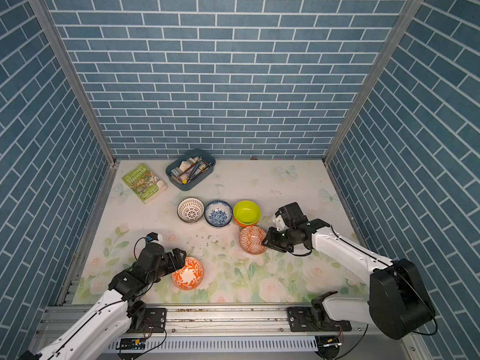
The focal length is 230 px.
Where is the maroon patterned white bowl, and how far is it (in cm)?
(190, 209), 99.5 cm
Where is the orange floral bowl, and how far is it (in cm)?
(189, 277), 82.8 cm
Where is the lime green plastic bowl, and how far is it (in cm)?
(246, 213), 98.5 cm
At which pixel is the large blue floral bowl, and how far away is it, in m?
(218, 213), 0.987 m
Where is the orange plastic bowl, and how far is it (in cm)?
(241, 224), 91.5 cm
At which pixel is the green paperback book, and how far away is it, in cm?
(147, 186), 107.7 cm
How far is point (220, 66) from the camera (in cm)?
88.6
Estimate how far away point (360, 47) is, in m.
0.835
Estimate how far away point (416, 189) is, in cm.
73.0
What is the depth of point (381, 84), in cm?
88.3
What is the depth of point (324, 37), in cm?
81.1
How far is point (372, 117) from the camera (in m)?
0.938
